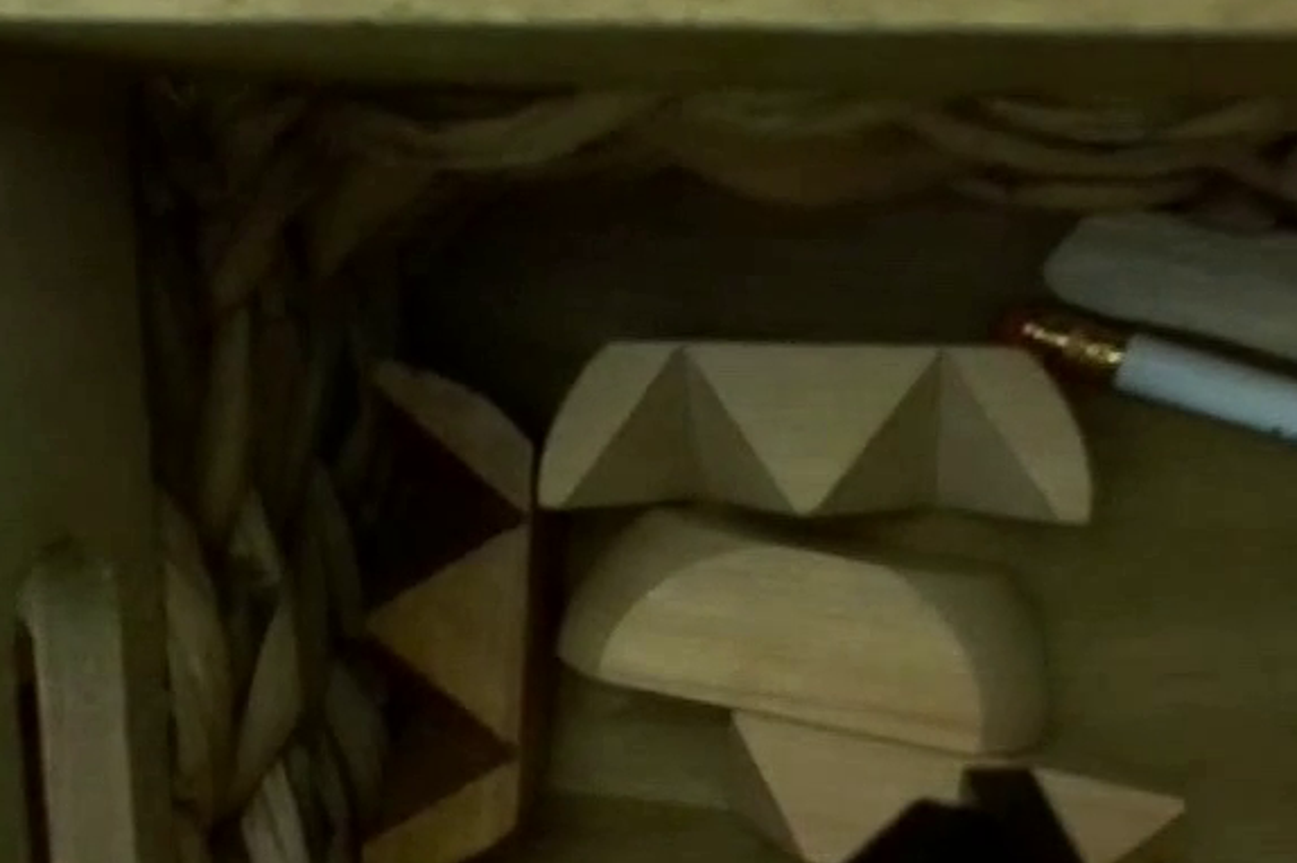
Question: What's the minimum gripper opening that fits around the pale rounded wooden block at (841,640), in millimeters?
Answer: 23

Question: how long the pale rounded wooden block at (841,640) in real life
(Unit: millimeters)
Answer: 67

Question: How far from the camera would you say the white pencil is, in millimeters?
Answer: 219

